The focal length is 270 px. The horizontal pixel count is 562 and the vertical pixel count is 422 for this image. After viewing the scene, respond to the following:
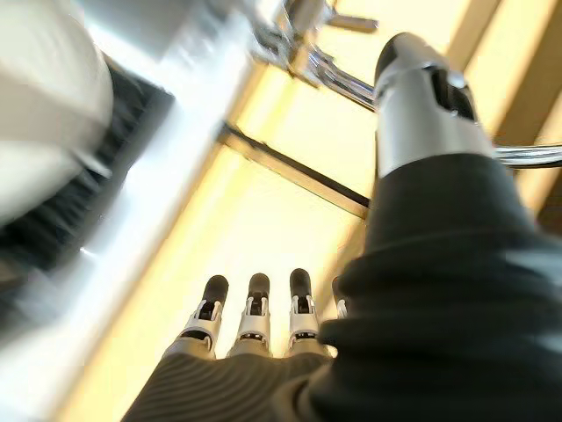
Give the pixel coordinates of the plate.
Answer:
[39, 105]

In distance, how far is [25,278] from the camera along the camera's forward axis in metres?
0.229

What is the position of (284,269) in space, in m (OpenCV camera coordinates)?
(0.015, 0.086, 0.418)

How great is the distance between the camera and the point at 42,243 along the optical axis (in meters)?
0.230

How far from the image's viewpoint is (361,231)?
420mm

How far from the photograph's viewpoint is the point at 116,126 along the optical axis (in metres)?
0.232

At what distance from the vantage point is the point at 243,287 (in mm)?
416

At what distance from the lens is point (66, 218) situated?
0.233 meters

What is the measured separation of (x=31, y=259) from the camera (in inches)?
9.00

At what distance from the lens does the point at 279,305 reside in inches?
16.51
